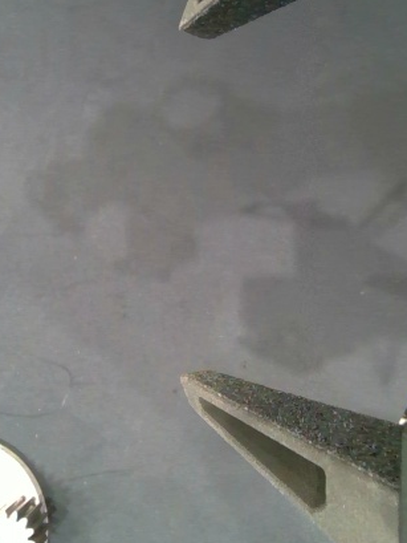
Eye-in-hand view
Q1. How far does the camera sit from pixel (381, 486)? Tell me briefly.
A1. 2.6 inches from the camera.

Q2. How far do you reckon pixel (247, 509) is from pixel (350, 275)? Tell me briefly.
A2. About 7.6 inches.

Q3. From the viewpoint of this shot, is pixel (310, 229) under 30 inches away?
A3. yes

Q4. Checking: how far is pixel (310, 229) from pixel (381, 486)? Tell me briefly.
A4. My estimate is 11.4 inches.

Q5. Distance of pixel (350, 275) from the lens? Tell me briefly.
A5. Estimated at 13.3 inches.

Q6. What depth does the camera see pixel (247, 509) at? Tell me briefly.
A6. Its depth is about 13.0 inches.

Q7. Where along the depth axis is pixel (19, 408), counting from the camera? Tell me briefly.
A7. It's about 13.6 inches away.

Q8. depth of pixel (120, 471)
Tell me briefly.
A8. Looks like 13.3 inches.

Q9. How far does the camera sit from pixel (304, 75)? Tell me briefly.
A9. About 13.8 inches.

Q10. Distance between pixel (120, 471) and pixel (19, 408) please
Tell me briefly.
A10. My estimate is 3.7 inches.

